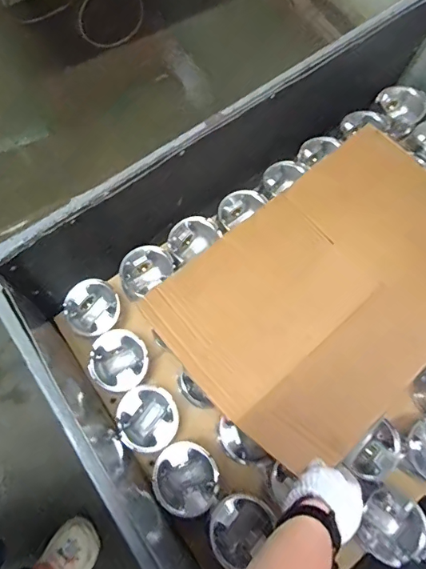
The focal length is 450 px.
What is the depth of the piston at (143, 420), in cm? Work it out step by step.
Edges: (145, 385), (145, 455)
Actual size ≈ 13.2 cm
Size in pixels = 455 - 385 = 70 px
Distance = focal length · actual size / size in pixels = 450 · 13.2 / 70 = 84.9 cm
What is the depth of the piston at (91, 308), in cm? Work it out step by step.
Edges: (90, 278), (90, 338)
Actual size ≈ 12.3 cm
Size in pixels = 338 - 278 = 60 px
Distance = focal length · actual size / size in pixels = 450 · 12.3 / 60 = 92.2 cm
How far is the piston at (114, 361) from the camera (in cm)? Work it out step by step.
Edges: (118, 329), (118, 394)
Actual size ≈ 13.0 cm
Size in pixels = 394 - 329 = 65 px
Distance = focal length · actual size / size in pixels = 450 · 13.0 / 65 = 90.0 cm
